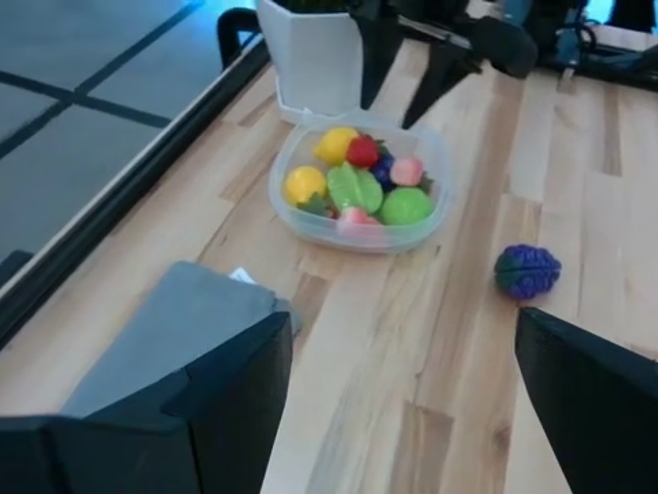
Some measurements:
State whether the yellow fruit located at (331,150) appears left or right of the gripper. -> Left, judging by the image.
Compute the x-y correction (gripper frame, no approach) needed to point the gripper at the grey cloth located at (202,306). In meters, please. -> Move 0.145 m to the left and 0.116 m down.
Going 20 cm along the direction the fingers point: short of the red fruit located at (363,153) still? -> yes
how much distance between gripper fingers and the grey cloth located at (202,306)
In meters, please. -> Roughly 0.303 m.
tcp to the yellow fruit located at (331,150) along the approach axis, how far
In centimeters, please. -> Looks like 38.5 cm.
